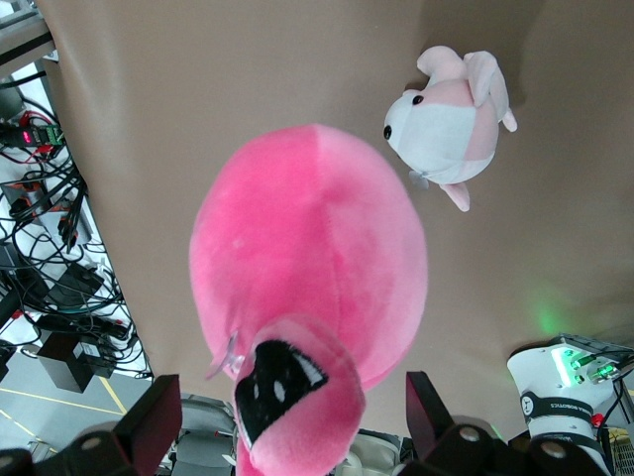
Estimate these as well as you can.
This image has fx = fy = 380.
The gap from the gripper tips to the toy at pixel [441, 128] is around 289 mm.
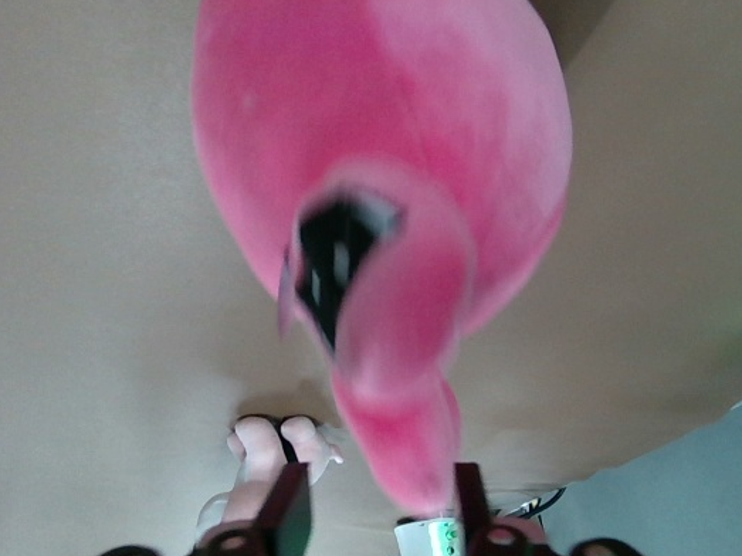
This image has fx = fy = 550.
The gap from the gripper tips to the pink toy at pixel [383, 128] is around 107 mm.
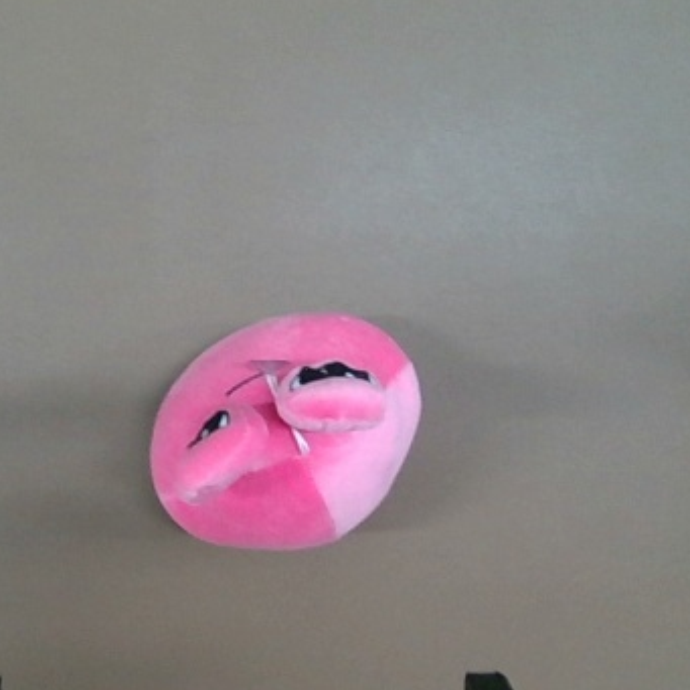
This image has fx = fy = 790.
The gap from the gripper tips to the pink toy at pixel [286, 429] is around 280 mm.
